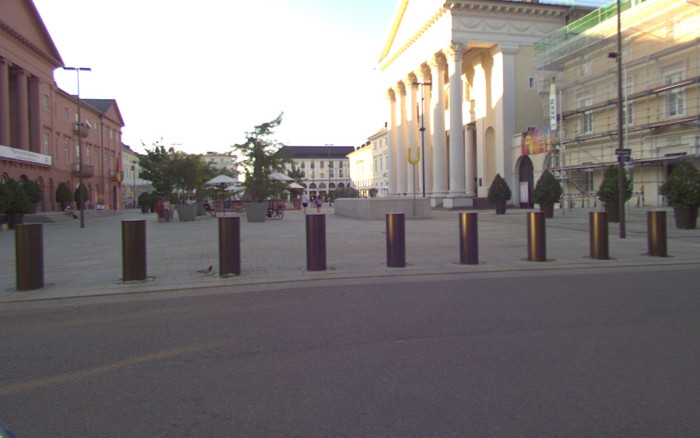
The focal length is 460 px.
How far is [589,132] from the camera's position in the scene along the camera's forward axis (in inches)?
1298

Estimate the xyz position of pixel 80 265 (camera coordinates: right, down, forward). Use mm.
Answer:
(-5874, 987, 10201)

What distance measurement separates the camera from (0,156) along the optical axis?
129ft

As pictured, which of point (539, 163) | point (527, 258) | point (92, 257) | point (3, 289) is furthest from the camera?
point (539, 163)

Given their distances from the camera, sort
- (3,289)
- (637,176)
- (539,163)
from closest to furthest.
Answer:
(3,289), (637,176), (539,163)

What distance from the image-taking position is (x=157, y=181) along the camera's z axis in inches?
1411

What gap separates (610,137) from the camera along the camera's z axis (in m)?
29.8

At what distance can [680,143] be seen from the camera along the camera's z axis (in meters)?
25.8

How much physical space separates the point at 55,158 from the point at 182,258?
5325 cm

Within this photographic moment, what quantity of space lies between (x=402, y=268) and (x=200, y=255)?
17.2 ft

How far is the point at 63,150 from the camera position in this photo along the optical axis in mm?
55920

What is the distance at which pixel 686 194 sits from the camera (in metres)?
18.9

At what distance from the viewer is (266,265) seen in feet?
30.3

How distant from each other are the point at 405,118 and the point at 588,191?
1172 inches

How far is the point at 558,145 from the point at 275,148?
71.0ft

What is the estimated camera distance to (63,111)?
5622 centimetres

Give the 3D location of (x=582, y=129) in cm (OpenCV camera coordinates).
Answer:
(1724, -645, 3367)

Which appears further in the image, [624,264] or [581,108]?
[581,108]

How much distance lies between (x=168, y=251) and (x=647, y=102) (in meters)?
28.9

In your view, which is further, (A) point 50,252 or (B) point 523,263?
(A) point 50,252

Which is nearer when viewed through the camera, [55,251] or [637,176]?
[55,251]

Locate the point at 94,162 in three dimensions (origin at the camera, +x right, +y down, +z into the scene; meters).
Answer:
(-37.67, -8.09, 68.11)

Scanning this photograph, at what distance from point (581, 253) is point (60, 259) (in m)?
12.8
